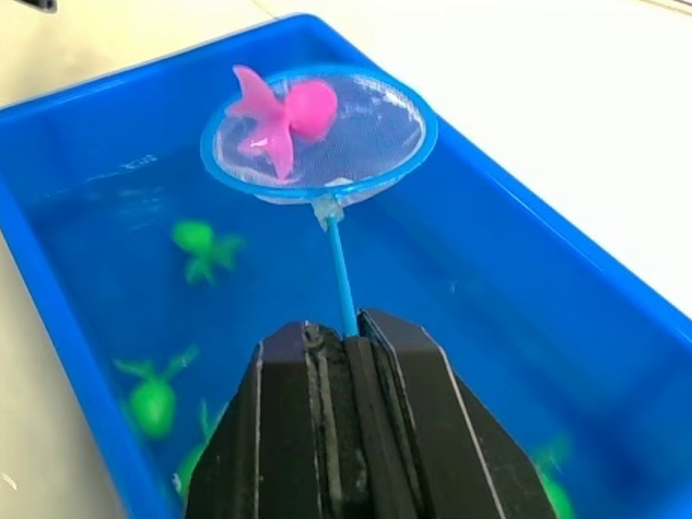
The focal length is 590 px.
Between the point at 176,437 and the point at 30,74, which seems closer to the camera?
the point at 176,437

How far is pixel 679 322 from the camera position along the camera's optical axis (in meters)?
0.210

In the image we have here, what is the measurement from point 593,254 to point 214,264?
16.2 cm

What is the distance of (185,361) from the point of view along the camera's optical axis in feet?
0.789

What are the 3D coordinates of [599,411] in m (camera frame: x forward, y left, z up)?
(0.233, -0.098, -0.059)

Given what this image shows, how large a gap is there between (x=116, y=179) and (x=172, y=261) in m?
0.056

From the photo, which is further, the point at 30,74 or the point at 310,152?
the point at 30,74

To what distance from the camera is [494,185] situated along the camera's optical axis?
0.245 m

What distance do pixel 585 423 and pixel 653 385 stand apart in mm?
31

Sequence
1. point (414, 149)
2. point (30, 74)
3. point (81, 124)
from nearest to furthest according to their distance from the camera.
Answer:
point (414, 149) < point (81, 124) < point (30, 74)

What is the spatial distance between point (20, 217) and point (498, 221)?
19.1 cm

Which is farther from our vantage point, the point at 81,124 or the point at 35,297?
the point at 81,124

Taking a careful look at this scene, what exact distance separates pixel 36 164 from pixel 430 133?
0.186m

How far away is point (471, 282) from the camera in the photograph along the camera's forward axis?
268mm

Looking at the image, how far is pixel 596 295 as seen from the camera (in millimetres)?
226

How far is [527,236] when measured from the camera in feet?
0.790

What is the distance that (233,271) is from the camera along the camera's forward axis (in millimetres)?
274

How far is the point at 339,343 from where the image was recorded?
0.079 metres

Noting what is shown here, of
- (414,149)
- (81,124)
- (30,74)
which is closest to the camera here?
(414,149)

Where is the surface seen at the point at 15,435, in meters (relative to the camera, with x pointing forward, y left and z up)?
(0.235, 0.140, -0.074)

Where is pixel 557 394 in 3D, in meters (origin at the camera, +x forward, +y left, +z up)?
(0.243, -0.086, -0.055)

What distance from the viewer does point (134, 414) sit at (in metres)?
0.227

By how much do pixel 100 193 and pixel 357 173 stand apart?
0.167 m
